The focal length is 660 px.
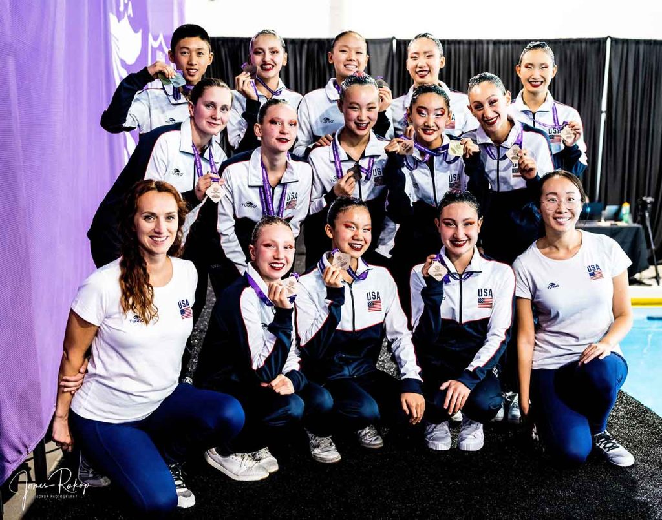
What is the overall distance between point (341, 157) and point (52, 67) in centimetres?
139

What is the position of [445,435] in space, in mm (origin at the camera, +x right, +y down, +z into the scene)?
(525, 801, 3025)

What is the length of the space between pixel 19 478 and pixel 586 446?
233 cm

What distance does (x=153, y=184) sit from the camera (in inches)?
95.3

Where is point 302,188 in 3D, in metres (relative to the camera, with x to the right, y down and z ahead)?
(-0.14, -0.36, 3.29)

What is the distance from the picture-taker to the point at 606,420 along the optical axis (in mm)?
2908

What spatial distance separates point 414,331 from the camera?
3094mm

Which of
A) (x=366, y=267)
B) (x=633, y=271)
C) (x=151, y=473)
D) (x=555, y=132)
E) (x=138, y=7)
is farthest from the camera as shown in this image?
(x=633, y=271)

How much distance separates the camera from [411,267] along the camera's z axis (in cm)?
353

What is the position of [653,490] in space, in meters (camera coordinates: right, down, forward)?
(1.28, 0.92, 2.62)

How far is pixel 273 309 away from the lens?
274 centimetres

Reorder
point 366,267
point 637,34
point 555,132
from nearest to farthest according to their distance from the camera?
point 366,267, point 555,132, point 637,34

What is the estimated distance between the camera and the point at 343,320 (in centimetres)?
294

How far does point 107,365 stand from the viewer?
2314 millimetres

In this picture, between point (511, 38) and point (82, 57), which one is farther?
point (511, 38)

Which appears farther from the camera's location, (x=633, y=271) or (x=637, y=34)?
(x=637, y=34)

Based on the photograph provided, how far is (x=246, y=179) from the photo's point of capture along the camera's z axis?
3229mm

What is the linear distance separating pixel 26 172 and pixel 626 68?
7.54 meters

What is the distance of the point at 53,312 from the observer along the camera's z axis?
3016mm

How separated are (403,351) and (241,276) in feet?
2.62

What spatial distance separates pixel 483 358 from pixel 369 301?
1.84 feet

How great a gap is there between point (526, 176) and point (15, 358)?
2351 millimetres

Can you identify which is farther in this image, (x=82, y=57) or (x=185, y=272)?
(x=82, y=57)
